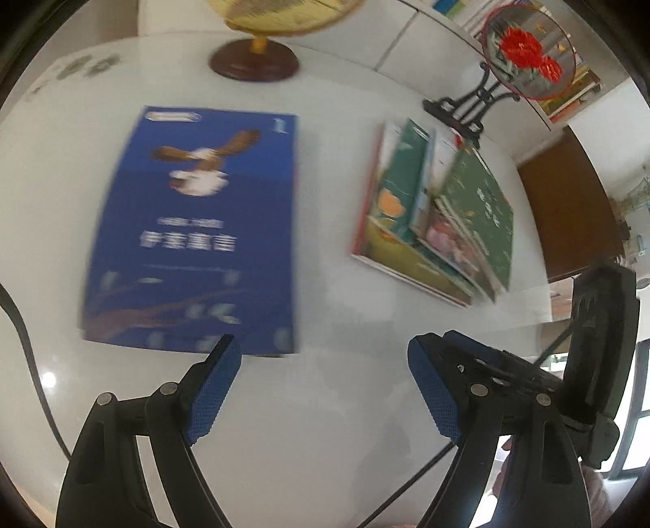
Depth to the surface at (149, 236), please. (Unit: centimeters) 14.8 centimeters.
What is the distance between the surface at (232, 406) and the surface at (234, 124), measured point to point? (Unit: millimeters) They're about 243 millimeters apart.
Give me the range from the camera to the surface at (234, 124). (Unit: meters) I'd estimate 0.196 meters.
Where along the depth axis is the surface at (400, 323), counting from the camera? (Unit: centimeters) Depth: 22.9 centimeters.
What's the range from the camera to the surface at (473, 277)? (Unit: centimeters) The depth is 25.2 centimeters.
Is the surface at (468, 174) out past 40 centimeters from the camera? no
